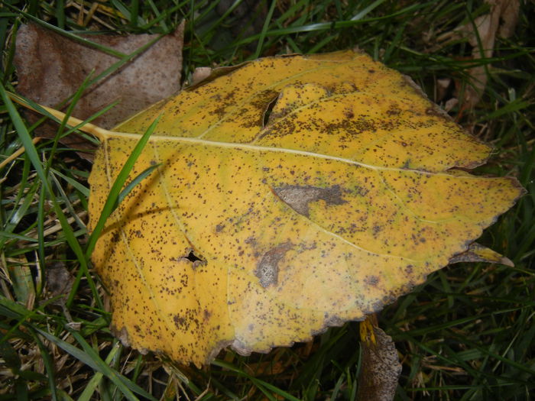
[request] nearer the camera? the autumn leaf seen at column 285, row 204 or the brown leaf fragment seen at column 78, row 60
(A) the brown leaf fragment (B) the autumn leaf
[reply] B
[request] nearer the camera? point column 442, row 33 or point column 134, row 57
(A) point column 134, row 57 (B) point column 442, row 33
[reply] A
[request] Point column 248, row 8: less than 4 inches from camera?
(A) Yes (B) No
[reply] B
